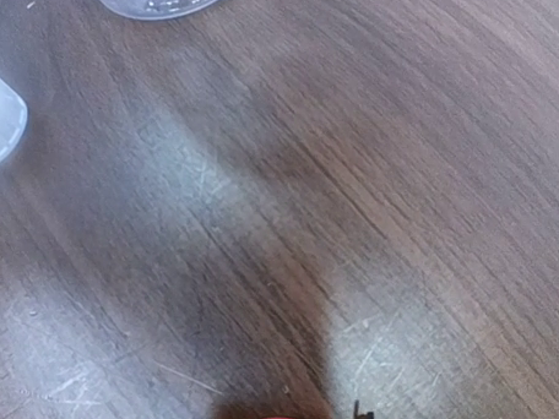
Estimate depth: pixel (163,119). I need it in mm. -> Around 128 mm.
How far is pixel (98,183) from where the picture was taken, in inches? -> That's 4.9 in.
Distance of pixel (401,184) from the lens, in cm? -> Maybe 11.4 cm.
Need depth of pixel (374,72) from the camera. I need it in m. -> Approximately 0.127 m.
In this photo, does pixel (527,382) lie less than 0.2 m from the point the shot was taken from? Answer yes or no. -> Yes
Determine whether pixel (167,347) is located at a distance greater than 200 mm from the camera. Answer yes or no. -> No
